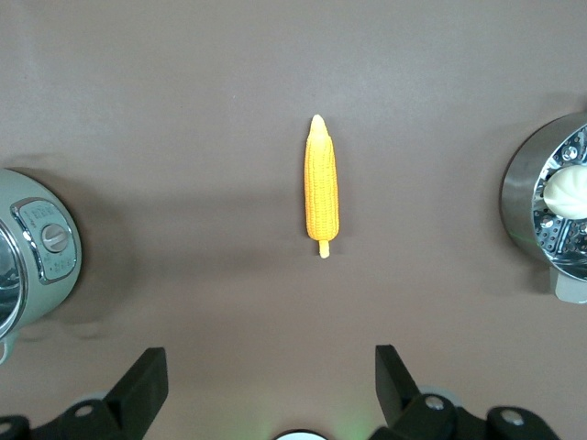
Along the camera's viewing axis, the spot at pixel (533, 19) is 48 centimeters out.
In camera coordinates, the pot located at (32, 248) has a depth of 46 centimeters.
Given the spot at pixel (536, 361) and the spot at pixel (84, 64), the farther one from the lens is the spot at pixel (536, 361).
The camera's distance to the spot at pixel (390, 64) comes out to 50 centimeters.
The spot at pixel (362, 239) has a depth from the camera of 56 centimeters.
Along the camera's viewing axis, the spot at pixel (272, 374) is 63 centimeters out.
The actual distance between the spot at pixel (272, 374) and the pot located at (32, 248) is close to 42 centimeters.
The range from the camera to the spot at pixel (78, 23) is 50 centimeters.
